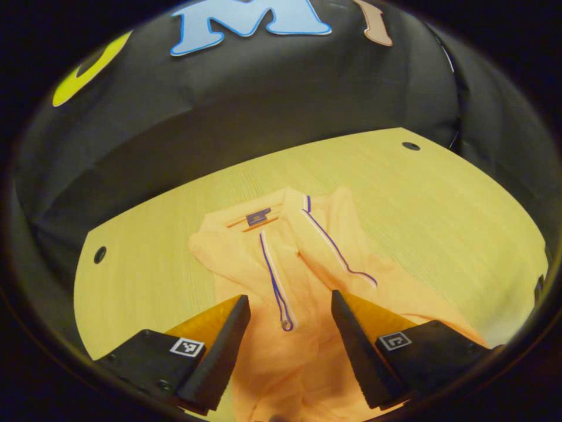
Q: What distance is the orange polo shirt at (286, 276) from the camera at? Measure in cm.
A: 21.6
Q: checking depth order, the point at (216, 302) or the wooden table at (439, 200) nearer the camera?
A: point at (216, 302)
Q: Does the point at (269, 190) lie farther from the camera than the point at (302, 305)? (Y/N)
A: Y
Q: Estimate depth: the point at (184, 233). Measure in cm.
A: 33.1
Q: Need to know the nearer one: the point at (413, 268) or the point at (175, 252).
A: point at (413, 268)
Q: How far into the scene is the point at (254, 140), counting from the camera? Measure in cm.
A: 46.0
